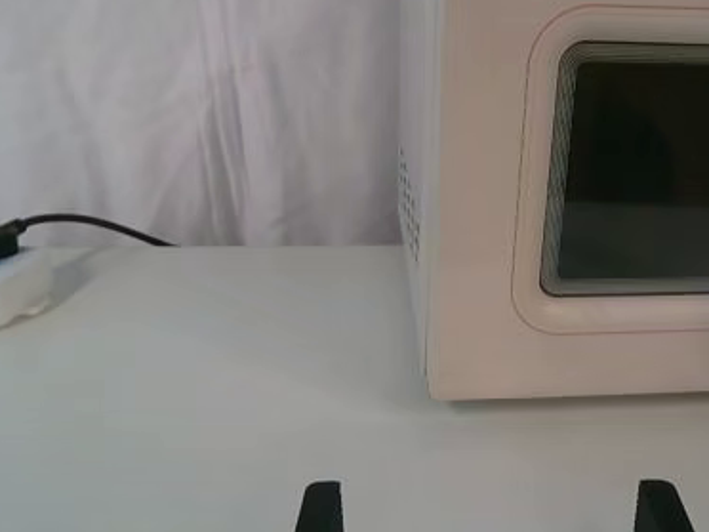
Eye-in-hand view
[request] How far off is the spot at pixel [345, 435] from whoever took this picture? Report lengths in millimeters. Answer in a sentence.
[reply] The camera sees the spot at pixel [345, 435] at a depth of 392mm.
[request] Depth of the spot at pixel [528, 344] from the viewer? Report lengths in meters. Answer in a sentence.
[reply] The spot at pixel [528, 344] appears at a camera distance of 0.38m.
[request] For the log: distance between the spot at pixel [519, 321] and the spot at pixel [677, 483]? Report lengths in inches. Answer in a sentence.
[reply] Going straight from the spot at pixel [519, 321] to the spot at pixel [677, 483] covers 4in.
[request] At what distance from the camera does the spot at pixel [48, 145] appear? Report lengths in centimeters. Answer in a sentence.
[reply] Relative to the camera, the spot at pixel [48, 145] sits at a depth of 67cm.
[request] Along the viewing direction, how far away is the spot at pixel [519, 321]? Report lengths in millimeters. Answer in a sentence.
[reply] The spot at pixel [519, 321] appears at a camera distance of 374mm.
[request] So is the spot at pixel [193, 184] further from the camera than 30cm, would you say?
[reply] yes
